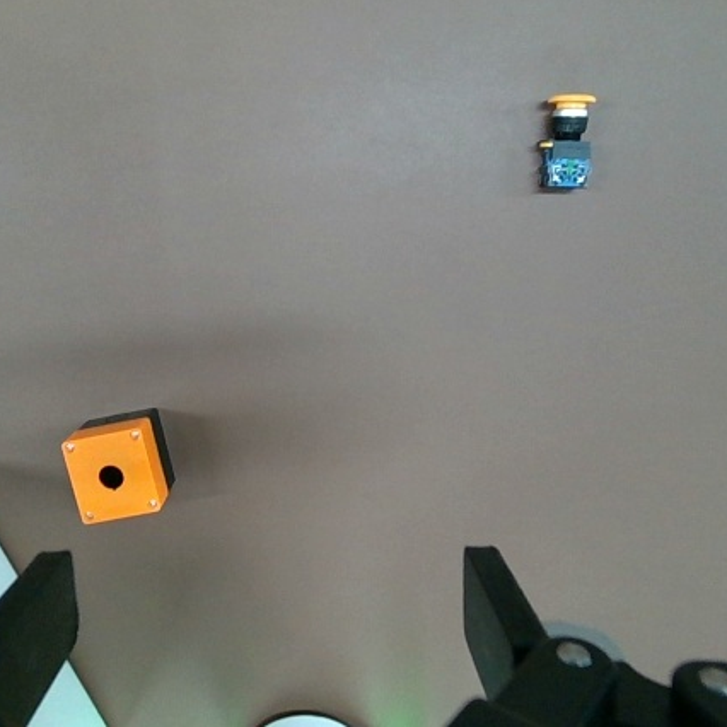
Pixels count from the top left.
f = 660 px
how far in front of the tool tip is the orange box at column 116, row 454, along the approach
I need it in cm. 39.8
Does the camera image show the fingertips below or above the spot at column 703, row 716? Above
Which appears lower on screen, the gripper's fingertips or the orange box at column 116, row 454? The gripper's fingertips
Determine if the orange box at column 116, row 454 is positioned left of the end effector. Yes
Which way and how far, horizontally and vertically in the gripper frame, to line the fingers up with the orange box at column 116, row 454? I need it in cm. 15.5 left, then 10.3 down
